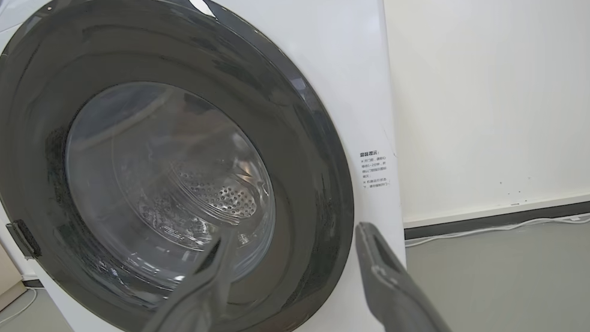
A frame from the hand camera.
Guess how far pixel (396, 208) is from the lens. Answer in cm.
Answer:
31.4 cm
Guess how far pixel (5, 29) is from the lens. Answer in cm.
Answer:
26.5 cm
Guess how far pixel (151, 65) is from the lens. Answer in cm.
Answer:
26.0 cm
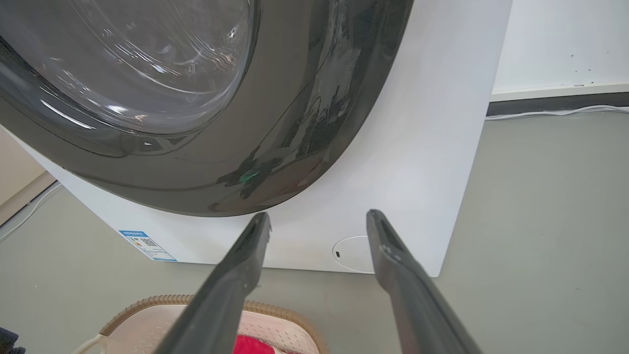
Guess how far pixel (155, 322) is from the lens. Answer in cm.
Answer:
31.9 cm
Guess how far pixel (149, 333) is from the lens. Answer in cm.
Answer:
32.6 cm
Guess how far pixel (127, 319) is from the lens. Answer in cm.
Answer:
31.3 cm
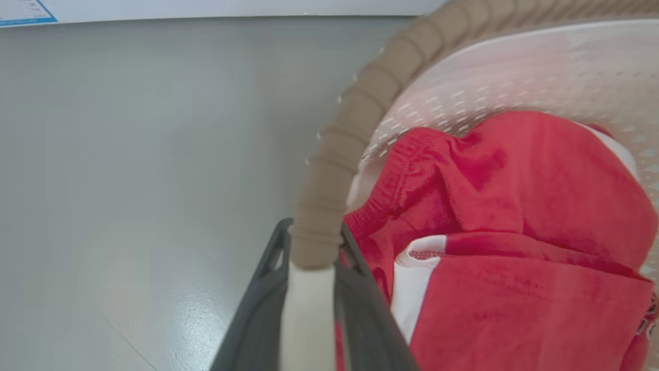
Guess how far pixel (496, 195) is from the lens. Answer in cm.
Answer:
14.1 cm
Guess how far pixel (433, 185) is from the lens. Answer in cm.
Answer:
14.5 cm
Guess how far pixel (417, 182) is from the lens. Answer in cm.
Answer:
14.5 cm
